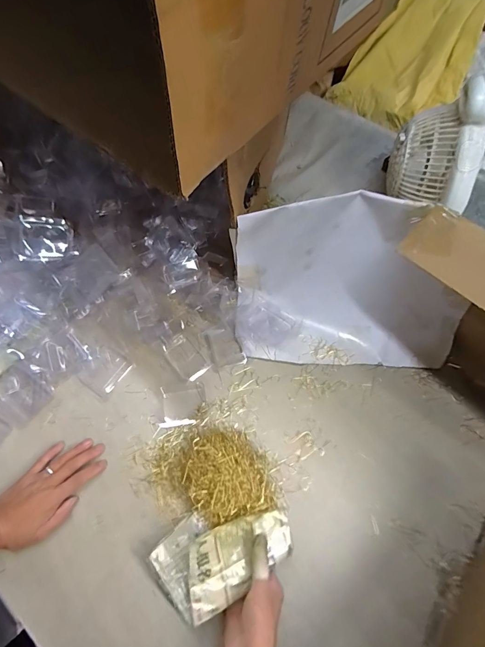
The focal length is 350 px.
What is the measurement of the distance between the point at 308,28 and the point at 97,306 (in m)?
0.533

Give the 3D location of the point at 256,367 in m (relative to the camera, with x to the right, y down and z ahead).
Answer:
(0.025, 0.076, 0.616)

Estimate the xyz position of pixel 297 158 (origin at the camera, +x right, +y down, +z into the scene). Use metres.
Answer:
(0.138, -0.417, 0.853)

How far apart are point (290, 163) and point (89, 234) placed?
52.2 cm

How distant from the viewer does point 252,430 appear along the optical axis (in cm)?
57.0

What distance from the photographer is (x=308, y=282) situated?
636 millimetres

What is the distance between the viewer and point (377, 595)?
0.494 meters

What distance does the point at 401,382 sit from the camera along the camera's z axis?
0.628 m

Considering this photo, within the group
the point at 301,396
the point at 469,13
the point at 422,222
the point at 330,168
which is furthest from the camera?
the point at 469,13

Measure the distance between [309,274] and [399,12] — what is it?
105.2 centimetres

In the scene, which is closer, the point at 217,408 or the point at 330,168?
the point at 217,408

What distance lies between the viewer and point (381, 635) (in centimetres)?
47.7

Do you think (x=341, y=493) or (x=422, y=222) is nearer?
(x=422, y=222)

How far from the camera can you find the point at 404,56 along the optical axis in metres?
1.069

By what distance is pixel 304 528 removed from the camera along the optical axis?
52.1 cm

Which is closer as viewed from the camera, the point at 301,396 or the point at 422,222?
the point at 422,222

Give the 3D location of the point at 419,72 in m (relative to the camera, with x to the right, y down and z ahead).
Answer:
(0.537, -0.761, 1.022)

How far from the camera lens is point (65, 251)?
589 millimetres

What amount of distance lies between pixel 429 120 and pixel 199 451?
2.287ft

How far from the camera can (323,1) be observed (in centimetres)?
31.9

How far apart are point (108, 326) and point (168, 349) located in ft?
0.370

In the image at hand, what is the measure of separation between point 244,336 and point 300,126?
63.4 centimetres

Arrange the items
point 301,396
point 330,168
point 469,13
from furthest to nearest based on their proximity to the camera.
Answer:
1. point 469,13
2. point 330,168
3. point 301,396
